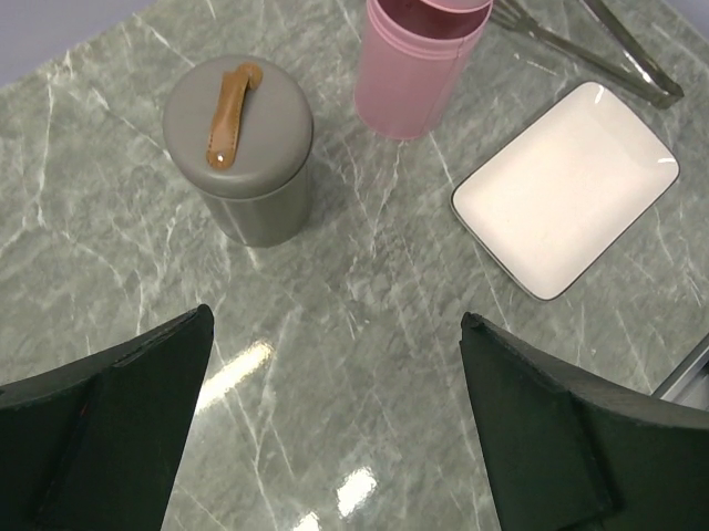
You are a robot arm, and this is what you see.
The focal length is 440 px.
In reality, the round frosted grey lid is 105 millimetres wide.
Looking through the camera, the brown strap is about 300 millimetres away.
